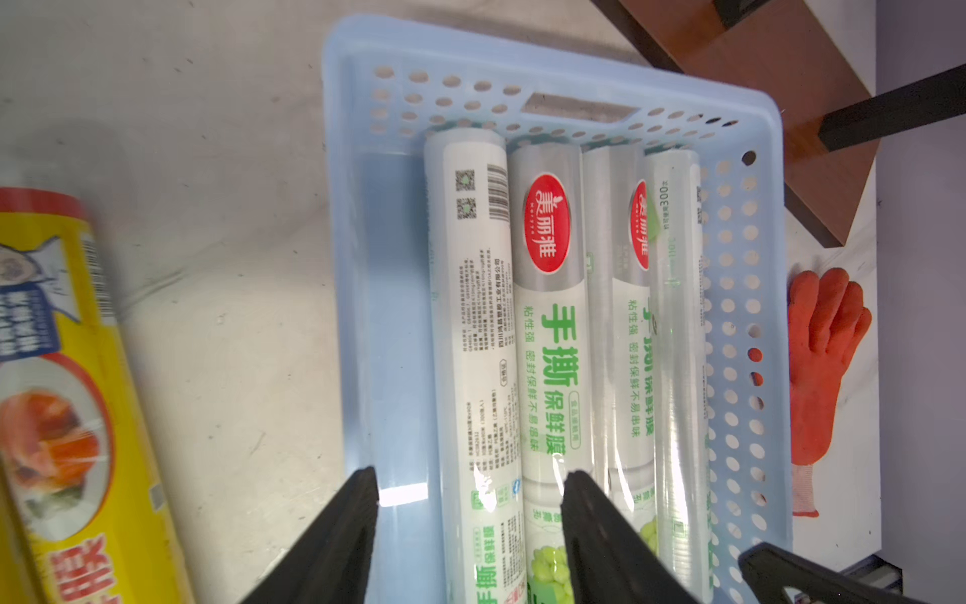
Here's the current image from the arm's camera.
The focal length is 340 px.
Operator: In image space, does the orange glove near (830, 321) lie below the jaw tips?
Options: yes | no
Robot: no
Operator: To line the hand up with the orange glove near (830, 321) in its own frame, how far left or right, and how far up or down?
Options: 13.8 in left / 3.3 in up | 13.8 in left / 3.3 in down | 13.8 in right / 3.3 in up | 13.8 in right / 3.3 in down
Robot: 13.8 in right / 3.3 in down
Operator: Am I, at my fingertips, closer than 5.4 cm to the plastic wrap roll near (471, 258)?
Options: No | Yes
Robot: No
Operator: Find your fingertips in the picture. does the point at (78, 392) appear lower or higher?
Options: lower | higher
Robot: higher
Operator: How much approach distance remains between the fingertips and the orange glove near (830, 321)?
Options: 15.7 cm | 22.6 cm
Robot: 22.6 cm
